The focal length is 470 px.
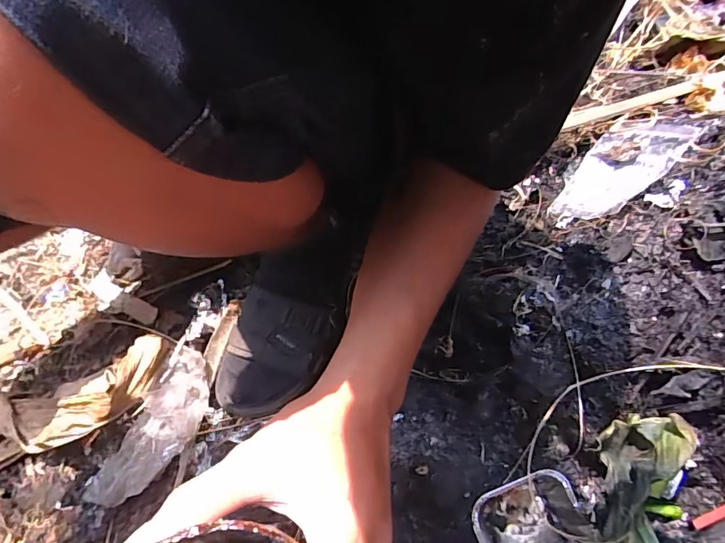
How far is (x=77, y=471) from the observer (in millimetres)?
525

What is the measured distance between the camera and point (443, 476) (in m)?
0.367

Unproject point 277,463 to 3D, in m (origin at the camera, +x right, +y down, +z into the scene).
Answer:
(-0.042, 0.097, 0.241)

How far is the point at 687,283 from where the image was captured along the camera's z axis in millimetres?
337

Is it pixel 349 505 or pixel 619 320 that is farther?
pixel 619 320

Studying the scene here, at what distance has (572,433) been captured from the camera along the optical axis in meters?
0.349

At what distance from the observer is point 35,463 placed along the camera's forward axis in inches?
21.31

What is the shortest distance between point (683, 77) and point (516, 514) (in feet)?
1.680

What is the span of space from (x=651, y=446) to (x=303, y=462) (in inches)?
9.91

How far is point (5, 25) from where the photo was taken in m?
0.136

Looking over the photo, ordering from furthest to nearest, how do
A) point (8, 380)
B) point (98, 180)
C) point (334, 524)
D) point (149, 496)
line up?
point (8, 380)
point (149, 496)
point (334, 524)
point (98, 180)

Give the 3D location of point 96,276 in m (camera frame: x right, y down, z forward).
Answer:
(-0.389, 0.007, 0.728)

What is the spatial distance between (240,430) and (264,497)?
0.986ft

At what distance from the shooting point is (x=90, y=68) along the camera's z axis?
14.9 centimetres

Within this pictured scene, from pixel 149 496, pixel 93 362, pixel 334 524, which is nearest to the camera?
pixel 334 524

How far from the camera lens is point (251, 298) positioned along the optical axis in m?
0.512

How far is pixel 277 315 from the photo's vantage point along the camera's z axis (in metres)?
0.497

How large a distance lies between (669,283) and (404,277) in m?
0.208

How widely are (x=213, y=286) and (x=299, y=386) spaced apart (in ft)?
0.547

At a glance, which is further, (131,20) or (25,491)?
(25,491)

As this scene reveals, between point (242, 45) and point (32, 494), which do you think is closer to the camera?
point (242, 45)

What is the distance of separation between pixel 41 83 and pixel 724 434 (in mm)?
435

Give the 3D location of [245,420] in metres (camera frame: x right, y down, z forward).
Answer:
(-0.127, 0.163, 0.526)
